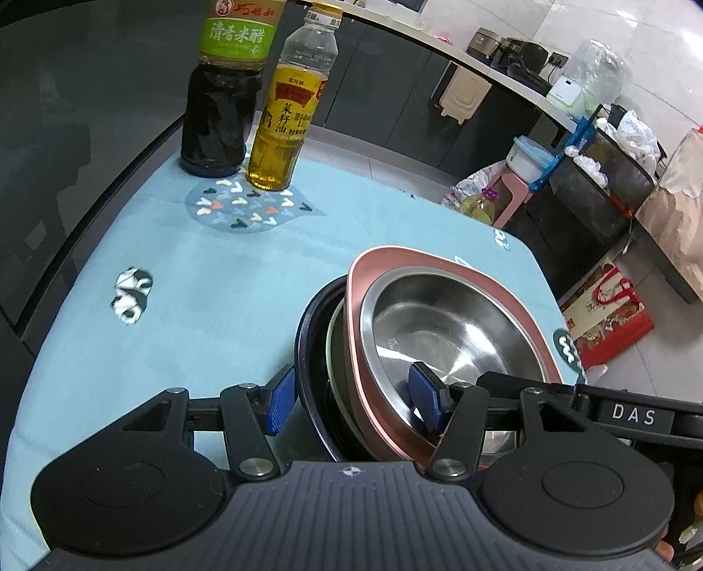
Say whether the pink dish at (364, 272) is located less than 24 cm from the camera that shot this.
Yes.
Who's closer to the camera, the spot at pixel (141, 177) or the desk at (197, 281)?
desk at (197, 281)
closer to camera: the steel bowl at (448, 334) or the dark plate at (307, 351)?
dark plate
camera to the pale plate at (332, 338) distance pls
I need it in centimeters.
15.5
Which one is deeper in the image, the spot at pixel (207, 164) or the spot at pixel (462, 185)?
spot at pixel (462, 185)
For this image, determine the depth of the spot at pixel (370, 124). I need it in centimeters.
156.1
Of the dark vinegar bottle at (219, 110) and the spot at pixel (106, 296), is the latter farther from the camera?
No.
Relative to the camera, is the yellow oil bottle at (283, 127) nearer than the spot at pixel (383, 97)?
Yes.
